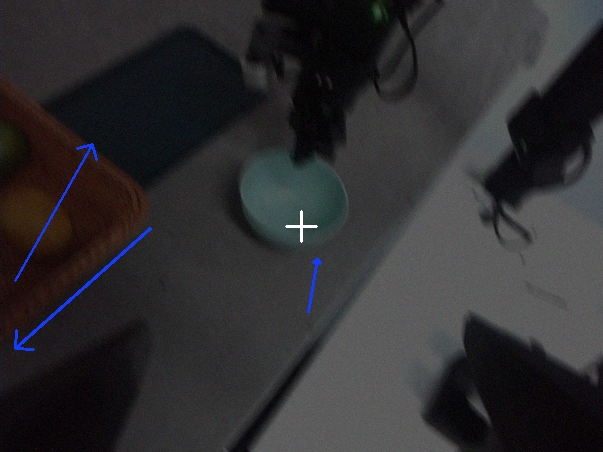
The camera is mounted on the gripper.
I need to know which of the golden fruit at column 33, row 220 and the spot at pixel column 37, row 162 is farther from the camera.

The spot at pixel column 37, row 162

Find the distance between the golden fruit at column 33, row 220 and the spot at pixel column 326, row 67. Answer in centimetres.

Approximately 29.7 cm

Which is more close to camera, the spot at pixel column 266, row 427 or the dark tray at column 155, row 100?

The spot at pixel column 266, row 427

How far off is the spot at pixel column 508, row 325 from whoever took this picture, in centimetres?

Approximately 50.3 cm

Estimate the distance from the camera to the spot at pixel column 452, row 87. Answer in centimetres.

Approximately 69.4 cm

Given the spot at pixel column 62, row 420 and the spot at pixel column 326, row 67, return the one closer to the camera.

The spot at pixel column 62, row 420

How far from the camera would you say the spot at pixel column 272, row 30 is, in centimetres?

Approximately 37.3 cm

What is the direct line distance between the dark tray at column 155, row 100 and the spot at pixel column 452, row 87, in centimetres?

Approximately 45.6 cm

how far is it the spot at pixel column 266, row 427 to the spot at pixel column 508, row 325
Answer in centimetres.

Approximately 30.1 cm

